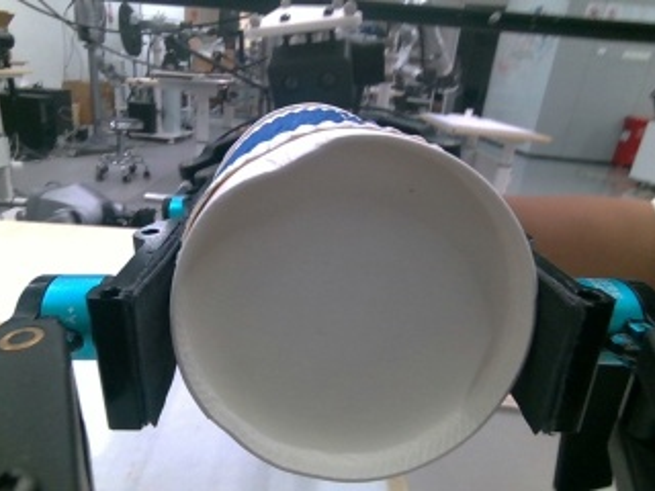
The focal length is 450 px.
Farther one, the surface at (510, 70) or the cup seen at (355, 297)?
The surface at (510, 70)
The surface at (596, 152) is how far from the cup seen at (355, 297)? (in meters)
6.00 m
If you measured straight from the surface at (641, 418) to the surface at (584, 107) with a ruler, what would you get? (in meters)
5.86 m
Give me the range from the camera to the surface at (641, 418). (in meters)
0.07 m
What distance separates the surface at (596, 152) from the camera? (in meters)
5.19 m
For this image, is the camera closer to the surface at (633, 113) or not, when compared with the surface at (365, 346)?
Nope
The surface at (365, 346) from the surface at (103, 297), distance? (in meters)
0.04 m
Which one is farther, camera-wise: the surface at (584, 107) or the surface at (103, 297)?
The surface at (584, 107)
